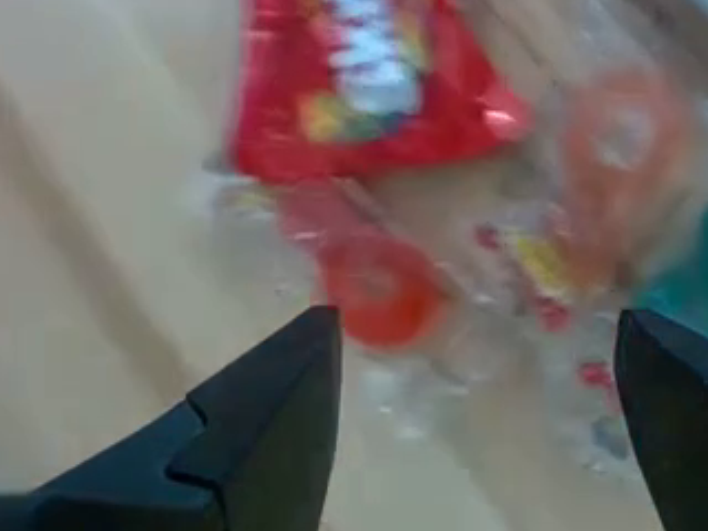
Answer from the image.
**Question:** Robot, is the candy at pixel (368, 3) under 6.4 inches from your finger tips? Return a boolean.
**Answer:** true

